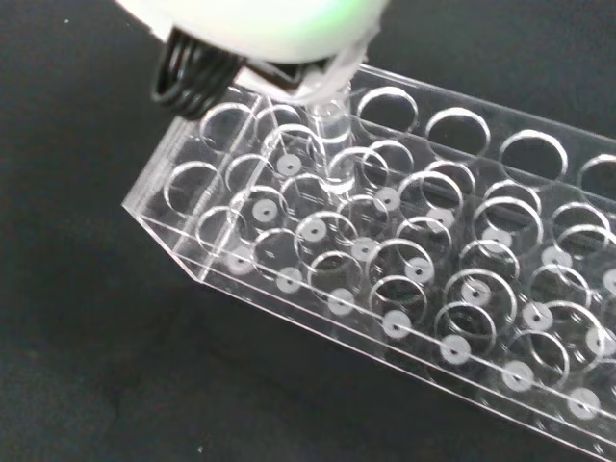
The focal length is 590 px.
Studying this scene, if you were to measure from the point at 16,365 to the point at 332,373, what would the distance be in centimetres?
13.3

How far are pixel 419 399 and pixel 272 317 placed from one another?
66 millimetres

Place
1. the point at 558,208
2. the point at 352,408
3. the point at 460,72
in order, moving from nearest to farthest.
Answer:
the point at 352,408
the point at 558,208
the point at 460,72

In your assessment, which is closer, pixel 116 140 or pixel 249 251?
pixel 249 251

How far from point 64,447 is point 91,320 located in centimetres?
5.1

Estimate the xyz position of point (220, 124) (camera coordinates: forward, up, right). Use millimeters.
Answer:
(218, 40, -33)

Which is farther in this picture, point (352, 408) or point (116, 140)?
point (116, 140)

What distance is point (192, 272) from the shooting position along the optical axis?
243mm

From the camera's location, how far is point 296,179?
0.865ft

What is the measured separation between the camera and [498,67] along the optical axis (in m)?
0.278

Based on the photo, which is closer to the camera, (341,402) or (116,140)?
(341,402)

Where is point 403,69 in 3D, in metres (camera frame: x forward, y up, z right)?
(0.285, 0.078, 0.045)

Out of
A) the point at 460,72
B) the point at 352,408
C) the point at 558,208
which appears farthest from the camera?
the point at 460,72

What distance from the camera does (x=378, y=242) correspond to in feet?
0.813

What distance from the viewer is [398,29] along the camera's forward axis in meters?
0.295

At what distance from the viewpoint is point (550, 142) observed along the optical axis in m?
0.185

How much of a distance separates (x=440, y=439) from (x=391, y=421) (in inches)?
0.73

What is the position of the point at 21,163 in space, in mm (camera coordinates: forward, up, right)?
(291, 34, -142)

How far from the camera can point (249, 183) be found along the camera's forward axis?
0.860 feet

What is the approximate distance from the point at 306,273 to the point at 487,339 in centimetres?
7.6

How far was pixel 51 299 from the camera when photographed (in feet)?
0.850

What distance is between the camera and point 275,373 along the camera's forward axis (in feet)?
0.767
